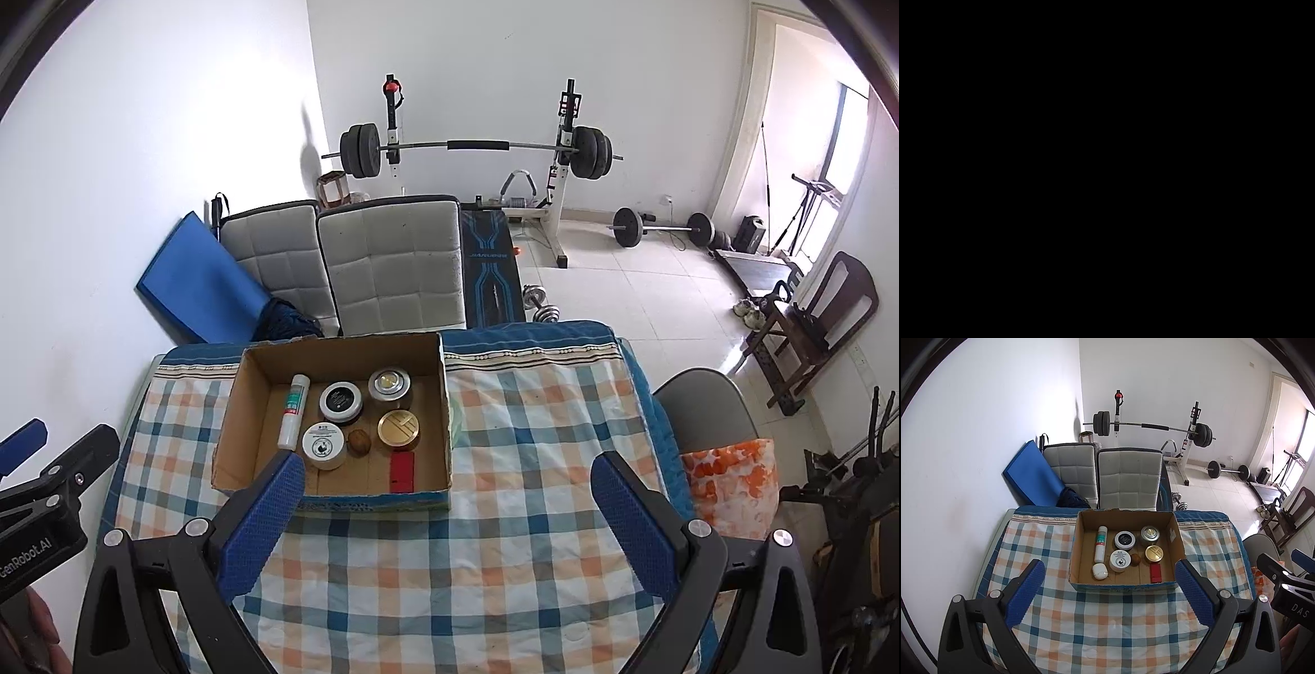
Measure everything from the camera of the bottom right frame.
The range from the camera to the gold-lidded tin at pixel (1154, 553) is 52.2 centimeters.
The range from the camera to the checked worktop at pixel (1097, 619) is 40.2 centimeters.
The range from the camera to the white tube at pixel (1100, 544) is 54.5 centimeters.
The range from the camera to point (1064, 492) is 109.4 centimeters.
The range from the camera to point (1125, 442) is 218.9 centimeters.
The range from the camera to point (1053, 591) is 46.0 centimeters.
